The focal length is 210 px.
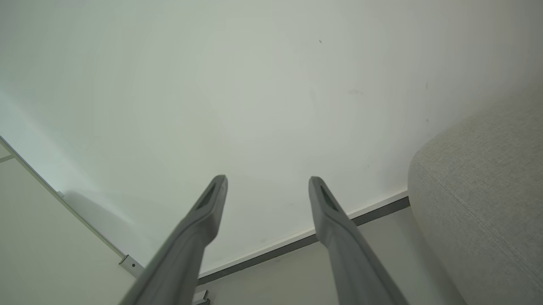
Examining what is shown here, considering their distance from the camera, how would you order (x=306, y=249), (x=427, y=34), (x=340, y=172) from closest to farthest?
(x=427, y=34), (x=340, y=172), (x=306, y=249)

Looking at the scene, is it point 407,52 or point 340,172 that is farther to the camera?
point 340,172

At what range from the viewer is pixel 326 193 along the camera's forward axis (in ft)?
0.316

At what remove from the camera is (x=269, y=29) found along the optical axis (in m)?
0.523

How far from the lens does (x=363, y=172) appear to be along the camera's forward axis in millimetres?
665

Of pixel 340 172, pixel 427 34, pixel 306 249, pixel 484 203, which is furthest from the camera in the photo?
pixel 306 249

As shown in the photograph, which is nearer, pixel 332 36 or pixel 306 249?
pixel 332 36

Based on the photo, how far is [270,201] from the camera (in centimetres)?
76.6

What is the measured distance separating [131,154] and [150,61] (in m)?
0.345

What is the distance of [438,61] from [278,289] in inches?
33.47

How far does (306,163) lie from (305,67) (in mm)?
283

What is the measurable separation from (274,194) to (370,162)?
0.336 metres

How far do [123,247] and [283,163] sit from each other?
0.926 meters

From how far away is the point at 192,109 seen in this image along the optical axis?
649 mm

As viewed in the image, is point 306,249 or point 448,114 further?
point 306,249

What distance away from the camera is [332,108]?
0.588 meters

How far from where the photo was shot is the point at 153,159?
0.755 m

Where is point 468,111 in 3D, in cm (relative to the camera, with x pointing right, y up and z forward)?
(54.0, 15.9, 53.7)

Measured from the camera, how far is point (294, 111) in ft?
1.993

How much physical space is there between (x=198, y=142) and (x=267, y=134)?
0.235 metres

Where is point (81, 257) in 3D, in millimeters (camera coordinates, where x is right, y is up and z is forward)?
(-662, -309, 707)

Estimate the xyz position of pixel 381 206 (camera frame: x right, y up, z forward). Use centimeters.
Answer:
(37.6, -12.4, 69.4)

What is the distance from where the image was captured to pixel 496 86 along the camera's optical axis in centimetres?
50.0
